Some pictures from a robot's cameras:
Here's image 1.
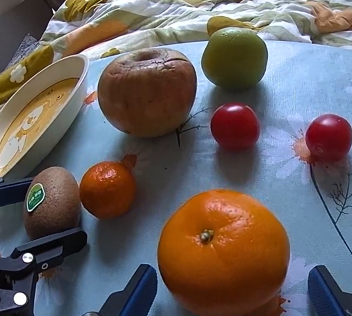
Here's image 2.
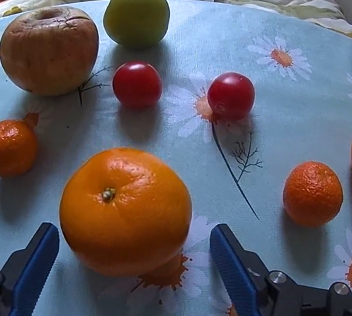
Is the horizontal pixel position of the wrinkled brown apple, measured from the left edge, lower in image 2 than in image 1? yes
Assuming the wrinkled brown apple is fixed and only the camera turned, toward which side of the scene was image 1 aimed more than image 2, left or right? left
